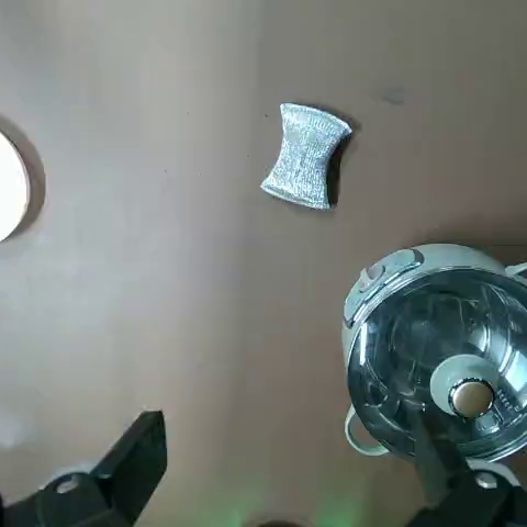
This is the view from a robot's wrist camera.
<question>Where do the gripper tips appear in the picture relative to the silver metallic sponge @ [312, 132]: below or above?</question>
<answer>The gripper tips appear below the silver metallic sponge @ [312, 132] in the picture.</answer>
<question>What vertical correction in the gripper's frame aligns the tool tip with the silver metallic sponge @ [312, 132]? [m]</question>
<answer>Go 0.177 metres up.</answer>
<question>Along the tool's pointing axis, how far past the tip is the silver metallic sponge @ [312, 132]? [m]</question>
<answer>About 0.403 metres along the axis.</answer>
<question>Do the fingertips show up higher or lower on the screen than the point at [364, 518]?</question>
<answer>The fingertips are higher in the shot.</answer>
